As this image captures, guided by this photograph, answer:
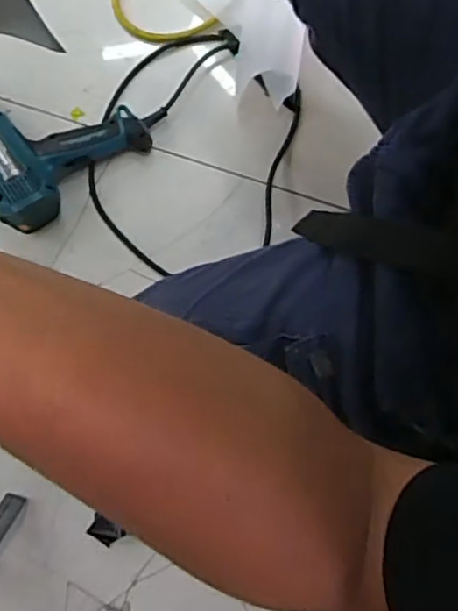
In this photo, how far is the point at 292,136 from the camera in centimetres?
77.1

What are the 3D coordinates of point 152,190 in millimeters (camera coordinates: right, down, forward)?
(-96, -146, 767)

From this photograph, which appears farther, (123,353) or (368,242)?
(368,242)

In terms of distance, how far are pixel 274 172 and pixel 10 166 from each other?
0.317m

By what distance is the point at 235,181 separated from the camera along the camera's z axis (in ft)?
2.518

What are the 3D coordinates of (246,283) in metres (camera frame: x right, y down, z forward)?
(0.016, -0.022, 0.559)

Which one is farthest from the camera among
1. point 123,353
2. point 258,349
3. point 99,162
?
point 99,162

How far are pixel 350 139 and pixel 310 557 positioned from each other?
63.4 centimetres

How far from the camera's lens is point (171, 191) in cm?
76.8

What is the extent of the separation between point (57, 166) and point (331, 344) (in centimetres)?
42.5

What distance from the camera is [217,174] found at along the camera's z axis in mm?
769

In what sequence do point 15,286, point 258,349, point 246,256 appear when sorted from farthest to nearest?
1. point 246,256
2. point 258,349
3. point 15,286

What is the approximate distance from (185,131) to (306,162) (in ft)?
0.520

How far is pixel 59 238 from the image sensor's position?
763 mm

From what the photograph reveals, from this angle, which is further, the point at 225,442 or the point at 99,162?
the point at 99,162

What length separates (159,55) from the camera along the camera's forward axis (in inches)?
31.14

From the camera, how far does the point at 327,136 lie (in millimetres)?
768

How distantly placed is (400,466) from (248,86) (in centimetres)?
62.4

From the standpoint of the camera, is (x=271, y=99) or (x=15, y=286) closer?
(x=15, y=286)

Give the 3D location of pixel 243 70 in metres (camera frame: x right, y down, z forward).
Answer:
(0.018, -0.303, 0.773)

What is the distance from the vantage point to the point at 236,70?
772mm

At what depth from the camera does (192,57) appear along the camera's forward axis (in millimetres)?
792

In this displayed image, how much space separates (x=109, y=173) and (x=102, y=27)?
19.9 centimetres
